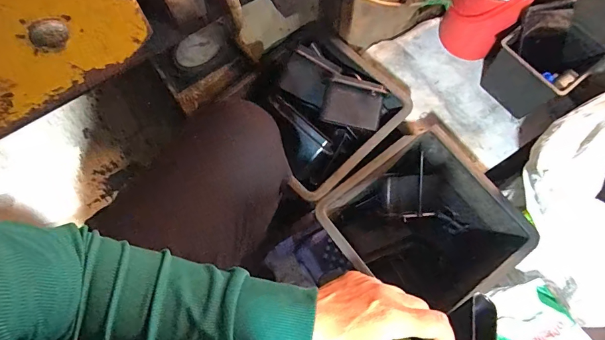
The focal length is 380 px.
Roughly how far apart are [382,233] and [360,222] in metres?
0.050

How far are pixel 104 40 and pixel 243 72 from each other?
389 millimetres

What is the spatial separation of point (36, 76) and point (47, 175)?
58.5 cm

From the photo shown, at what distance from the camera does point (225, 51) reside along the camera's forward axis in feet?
2.149

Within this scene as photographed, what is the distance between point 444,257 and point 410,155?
211 mm

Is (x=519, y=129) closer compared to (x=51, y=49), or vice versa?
(x=51, y=49)

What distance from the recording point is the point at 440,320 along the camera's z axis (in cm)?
31.3

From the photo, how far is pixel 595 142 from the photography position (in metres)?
0.535

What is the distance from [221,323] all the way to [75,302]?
0.116 metres

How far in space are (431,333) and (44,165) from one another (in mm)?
834

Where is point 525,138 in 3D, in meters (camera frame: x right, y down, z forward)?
(0.413, -0.058, 0.702)

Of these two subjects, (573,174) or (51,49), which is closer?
(51,49)

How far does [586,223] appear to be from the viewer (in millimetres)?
609

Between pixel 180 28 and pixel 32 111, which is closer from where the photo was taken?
pixel 32 111

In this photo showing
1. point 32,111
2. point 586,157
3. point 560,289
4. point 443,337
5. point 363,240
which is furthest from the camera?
point 560,289

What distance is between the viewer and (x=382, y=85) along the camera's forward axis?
0.659m

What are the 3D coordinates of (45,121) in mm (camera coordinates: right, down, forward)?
(-524, -98, 774)

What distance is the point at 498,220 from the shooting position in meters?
0.645

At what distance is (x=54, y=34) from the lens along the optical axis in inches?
12.32

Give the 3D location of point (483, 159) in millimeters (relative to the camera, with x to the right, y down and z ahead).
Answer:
(332, -20, 694)

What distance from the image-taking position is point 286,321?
31.2cm

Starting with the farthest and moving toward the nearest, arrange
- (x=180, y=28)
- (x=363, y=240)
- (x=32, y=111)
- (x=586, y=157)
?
(x=363, y=240) → (x=586, y=157) → (x=180, y=28) → (x=32, y=111)

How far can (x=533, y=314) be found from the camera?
29.32 inches
